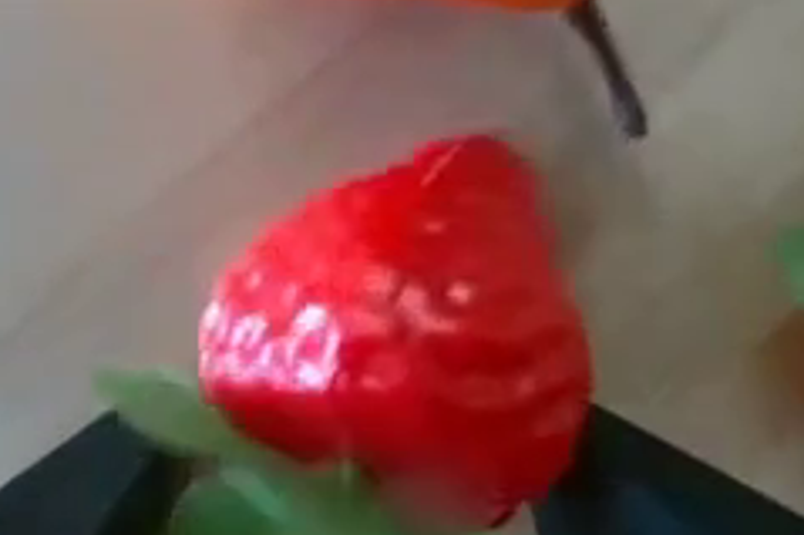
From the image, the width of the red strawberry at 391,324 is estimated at 0.028 metres.
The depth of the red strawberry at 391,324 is 0.082 metres.
